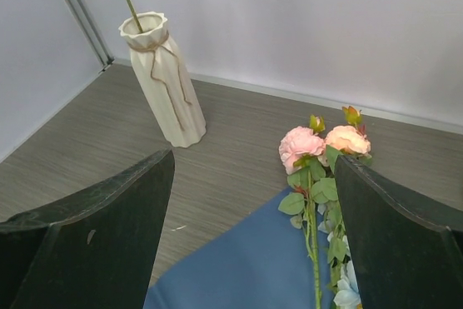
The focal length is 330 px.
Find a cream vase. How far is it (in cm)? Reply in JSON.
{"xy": [161, 77], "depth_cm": 49.6}
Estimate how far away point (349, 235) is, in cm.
12.9
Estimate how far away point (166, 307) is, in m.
0.423
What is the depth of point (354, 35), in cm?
55.8
